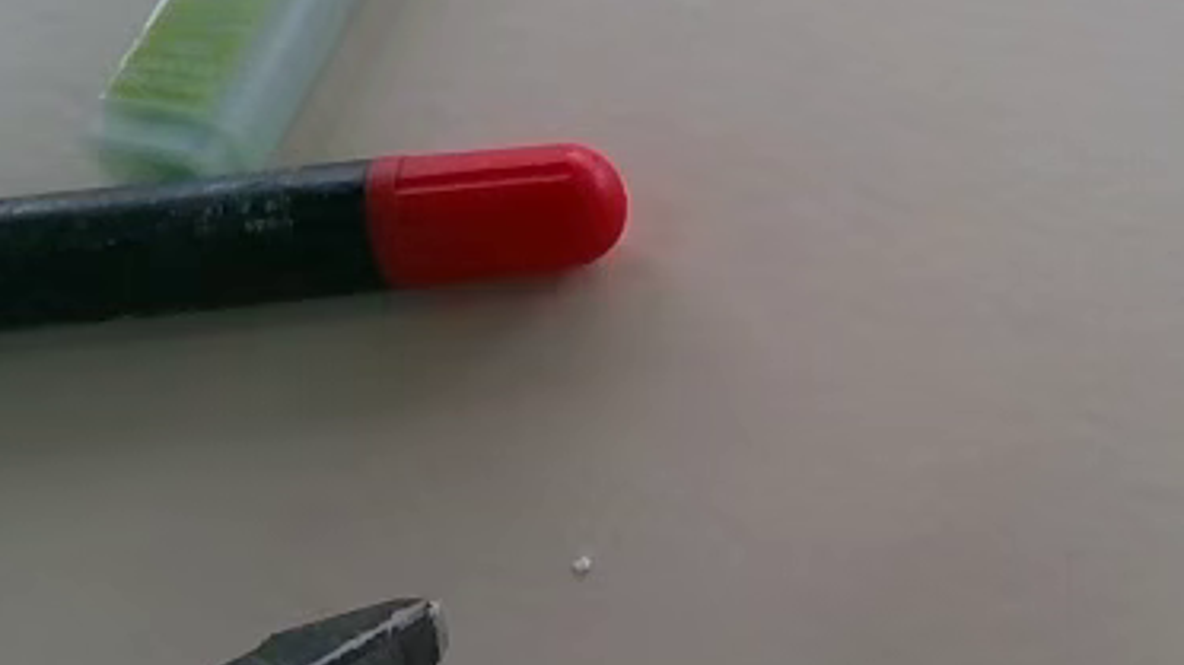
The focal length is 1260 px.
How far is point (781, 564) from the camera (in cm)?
16.1
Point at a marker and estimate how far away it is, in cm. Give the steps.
Pixel: (154, 246)
Endpoints: (177, 184), (190, 311)
Span in pixels = sqrt((190 - 177)**2 + (311 - 184)**2) = 128 px
True span ~ 1.8 cm
Distance = focal length * true span / span in pixels = 1260 * 1.8 / 128 = 17.7 cm
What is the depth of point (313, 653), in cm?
7.9
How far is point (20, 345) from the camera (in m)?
0.19
